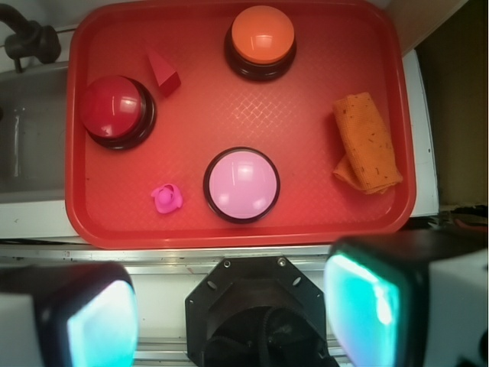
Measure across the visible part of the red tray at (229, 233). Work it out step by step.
Physical span ~ 41.5 cm
Opposite edges: (66, 124), (409, 124)
Span in the image = 409 - 66 = 343 px
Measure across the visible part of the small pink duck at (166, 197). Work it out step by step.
Physical span ~ 3.1 cm
Opposite edges: (162, 186), (172, 211)
Span in the image = sqrt((172 - 162)**2 + (211 - 186)**2) = 27 px
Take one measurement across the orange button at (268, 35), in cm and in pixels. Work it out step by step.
Physical span ~ 7.3 cm
Opposite edges: (231, 35), (294, 35)
Span in the image = 294 - 231 = 63 px
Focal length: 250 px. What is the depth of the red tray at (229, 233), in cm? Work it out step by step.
Depth = focal length * physical span / span in the image = 250 * 41.5 / 343 = 30.2 cm
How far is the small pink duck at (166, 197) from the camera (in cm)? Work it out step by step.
Depth = focal length * physical span / span in the image = 250 * 3.1 / 27 = 28.7 cm
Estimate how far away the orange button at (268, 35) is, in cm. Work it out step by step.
Depth = focal length * physical span / span in the image = 250 * 7.3 / 63 = 29.0 cm
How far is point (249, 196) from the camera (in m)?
0.269
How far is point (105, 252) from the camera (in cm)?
29.8
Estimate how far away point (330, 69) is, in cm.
31.4
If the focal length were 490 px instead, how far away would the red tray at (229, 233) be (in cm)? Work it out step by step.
Depth = focal length * physical span / span in the image = 490 * 41.5 / 343 = 59.3 cm
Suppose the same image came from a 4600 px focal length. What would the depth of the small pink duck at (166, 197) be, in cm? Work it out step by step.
Depth = focal length * physical span / span in the image = 4600 * 3.1 / 27 = 528.1 cm
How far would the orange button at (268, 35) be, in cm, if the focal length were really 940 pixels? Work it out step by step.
Depth = focal length * physical span / span in the image = 940 * 7.3 / 63 = 108.9 cm
